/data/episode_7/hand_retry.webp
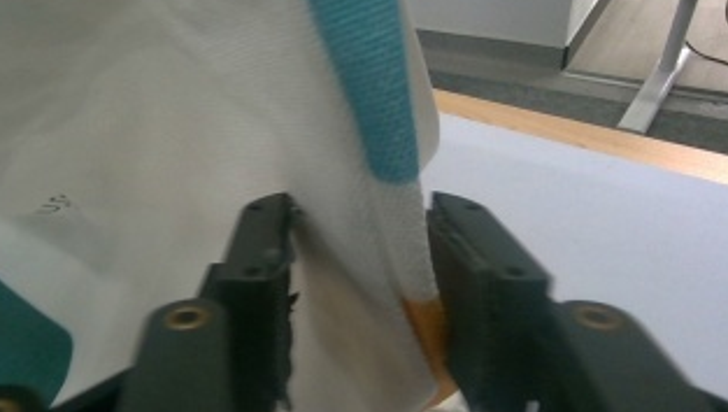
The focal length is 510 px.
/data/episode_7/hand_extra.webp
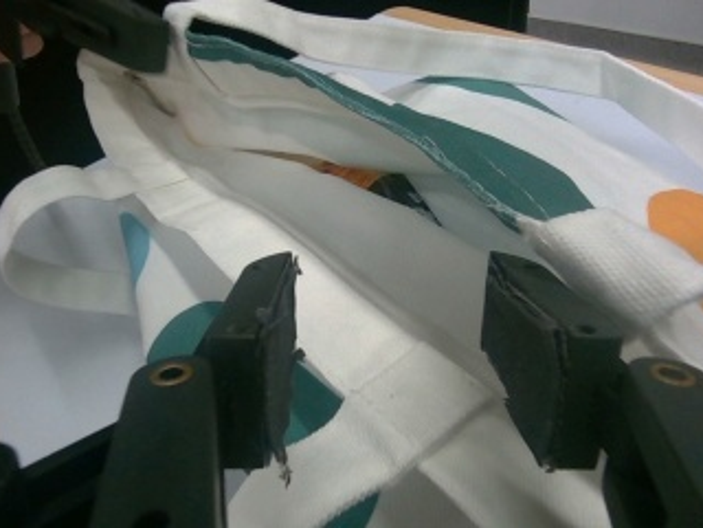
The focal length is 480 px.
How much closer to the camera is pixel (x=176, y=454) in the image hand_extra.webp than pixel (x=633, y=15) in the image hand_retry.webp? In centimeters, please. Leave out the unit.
190.2
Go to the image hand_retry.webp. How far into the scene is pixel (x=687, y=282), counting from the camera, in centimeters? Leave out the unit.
29.2
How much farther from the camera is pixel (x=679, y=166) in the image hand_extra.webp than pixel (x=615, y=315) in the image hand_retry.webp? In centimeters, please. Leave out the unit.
23.5
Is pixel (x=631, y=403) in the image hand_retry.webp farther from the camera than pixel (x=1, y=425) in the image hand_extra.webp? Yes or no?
no
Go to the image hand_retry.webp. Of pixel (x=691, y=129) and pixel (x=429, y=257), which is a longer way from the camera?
pixel (x=691, y=129)
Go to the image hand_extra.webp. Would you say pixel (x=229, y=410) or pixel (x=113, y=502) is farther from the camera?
pixel (x=229, y=410)
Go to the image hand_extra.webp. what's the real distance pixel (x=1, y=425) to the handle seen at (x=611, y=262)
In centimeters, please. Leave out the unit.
31.7
